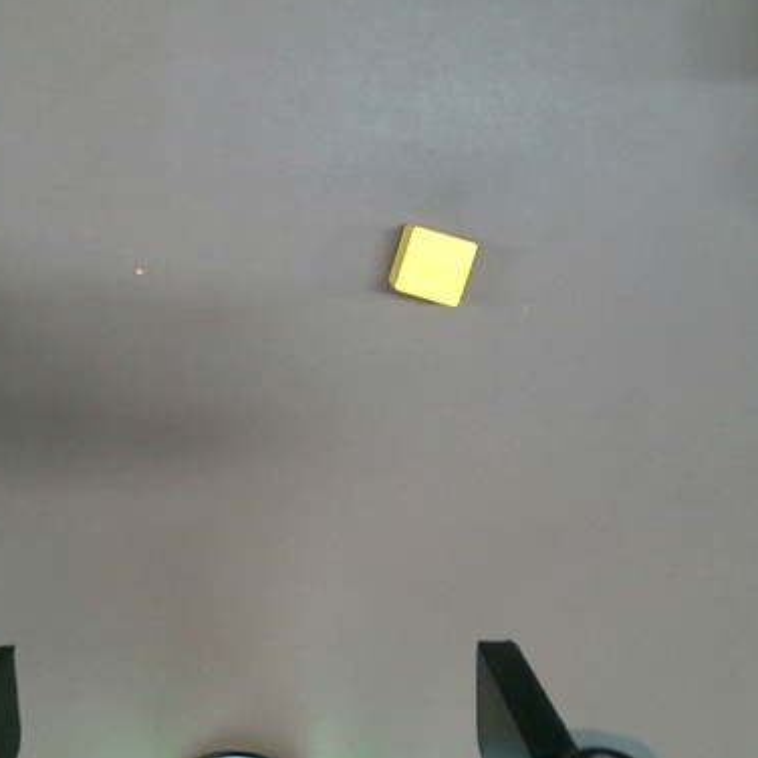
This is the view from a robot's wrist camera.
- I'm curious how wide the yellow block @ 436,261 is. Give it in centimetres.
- The width across the yellow block @ 436,261 works out to 5.5cm.
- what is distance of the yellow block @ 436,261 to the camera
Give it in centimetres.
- In this image, the depth of the yellow block @ 436,261 is roughly 57.6cm.
